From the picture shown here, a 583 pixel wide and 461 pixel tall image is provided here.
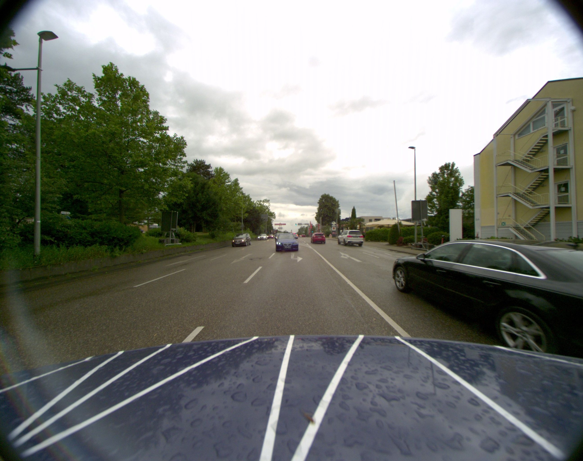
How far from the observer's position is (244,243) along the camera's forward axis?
2441 centimetres

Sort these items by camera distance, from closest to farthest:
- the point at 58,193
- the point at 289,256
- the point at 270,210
the point at 58,193 < the point at 289,256 < the point at 270,210

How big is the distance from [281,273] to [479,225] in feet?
93.1

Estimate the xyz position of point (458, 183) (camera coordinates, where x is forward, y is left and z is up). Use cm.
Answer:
(2947, -2388, 713)

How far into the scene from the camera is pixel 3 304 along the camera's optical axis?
554 centimetres

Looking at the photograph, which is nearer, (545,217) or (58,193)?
(58,193)

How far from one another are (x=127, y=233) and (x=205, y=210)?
1172cm

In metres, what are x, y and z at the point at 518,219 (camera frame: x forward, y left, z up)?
(20.68, -22.82, 1.33)

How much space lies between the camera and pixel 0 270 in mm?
6225

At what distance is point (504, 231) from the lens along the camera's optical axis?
22.0m

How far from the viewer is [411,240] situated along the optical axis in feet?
59.8

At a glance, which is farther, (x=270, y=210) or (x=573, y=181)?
(x=270, y=210)

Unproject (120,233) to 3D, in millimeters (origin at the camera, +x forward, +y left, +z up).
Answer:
(10899, 9169, -23)

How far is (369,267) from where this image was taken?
9638 millimetres

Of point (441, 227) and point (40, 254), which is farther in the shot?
point (441, 227)

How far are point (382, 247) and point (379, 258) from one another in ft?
31.3

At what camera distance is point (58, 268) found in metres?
7.74

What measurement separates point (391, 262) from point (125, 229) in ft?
48.9

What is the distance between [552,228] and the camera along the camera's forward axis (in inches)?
650

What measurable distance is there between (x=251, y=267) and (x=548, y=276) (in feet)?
29.9

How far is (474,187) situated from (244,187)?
3903 cm

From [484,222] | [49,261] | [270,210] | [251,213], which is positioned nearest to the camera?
[49,261]

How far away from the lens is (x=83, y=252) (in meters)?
9.22
